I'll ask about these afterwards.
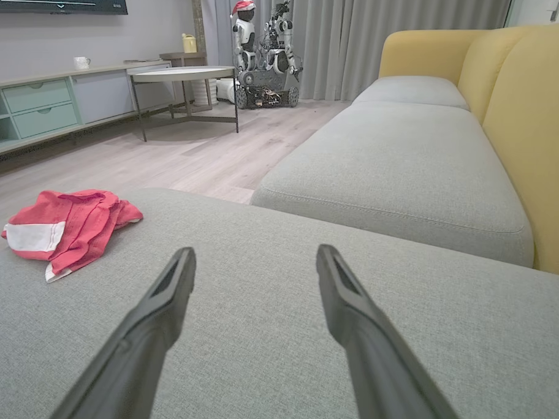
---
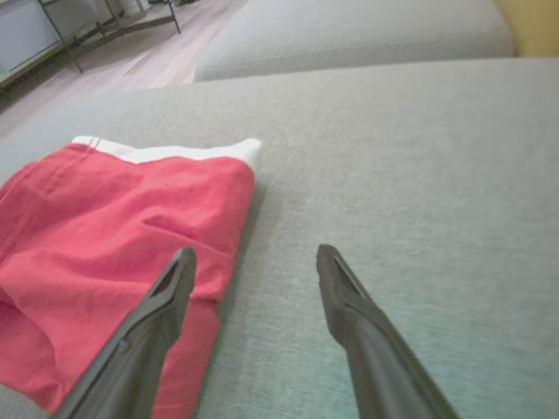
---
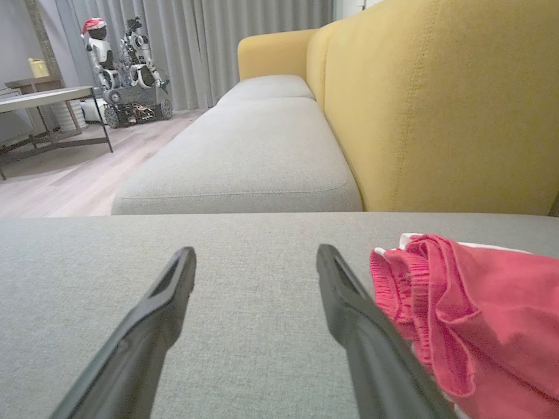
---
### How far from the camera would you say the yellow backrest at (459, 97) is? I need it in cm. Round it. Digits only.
48

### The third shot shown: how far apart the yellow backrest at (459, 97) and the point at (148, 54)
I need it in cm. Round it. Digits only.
340

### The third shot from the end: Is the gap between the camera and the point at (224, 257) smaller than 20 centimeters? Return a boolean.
False

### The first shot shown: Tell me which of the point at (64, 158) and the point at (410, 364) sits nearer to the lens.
point at (410, 364)

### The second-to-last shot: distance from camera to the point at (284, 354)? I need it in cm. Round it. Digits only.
15

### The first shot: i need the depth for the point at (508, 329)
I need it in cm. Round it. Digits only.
29

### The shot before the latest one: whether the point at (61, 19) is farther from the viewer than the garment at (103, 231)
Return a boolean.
True

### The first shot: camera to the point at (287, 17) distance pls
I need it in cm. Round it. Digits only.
340

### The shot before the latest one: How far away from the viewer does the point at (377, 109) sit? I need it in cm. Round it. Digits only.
27

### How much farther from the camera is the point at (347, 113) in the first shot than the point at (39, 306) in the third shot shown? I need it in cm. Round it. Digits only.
103

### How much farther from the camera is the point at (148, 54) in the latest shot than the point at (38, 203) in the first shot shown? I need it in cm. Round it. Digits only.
271

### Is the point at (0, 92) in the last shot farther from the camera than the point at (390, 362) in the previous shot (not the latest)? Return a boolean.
True

